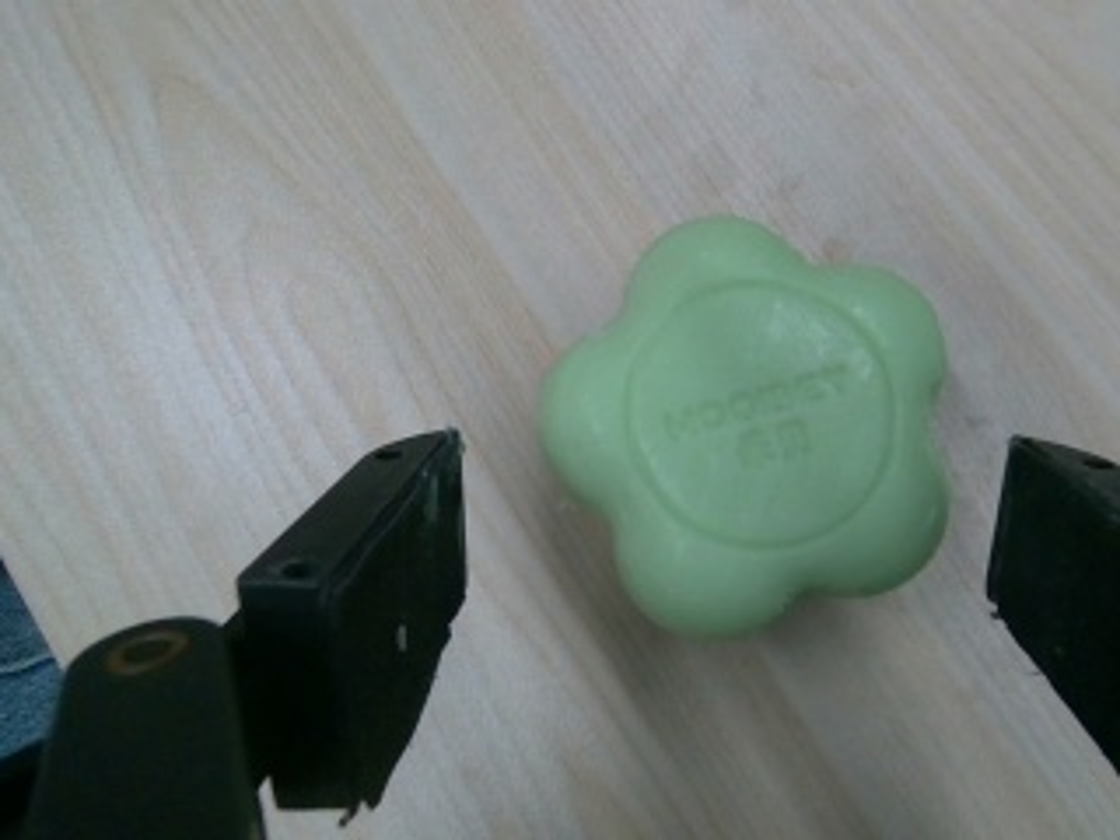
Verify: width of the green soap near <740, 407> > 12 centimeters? No.
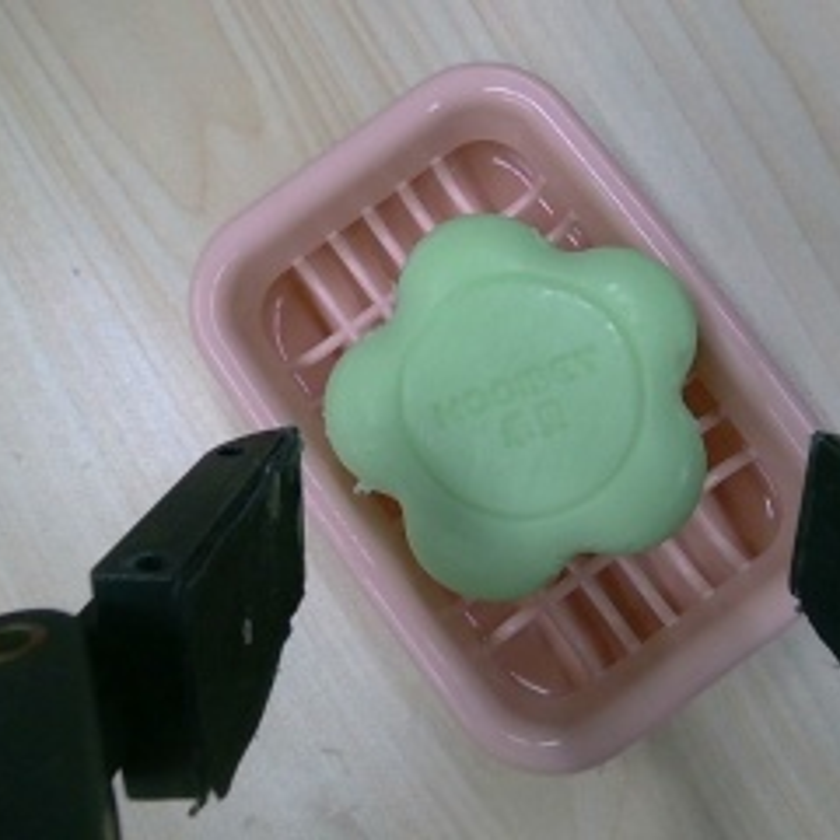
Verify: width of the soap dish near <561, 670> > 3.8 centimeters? Yes.
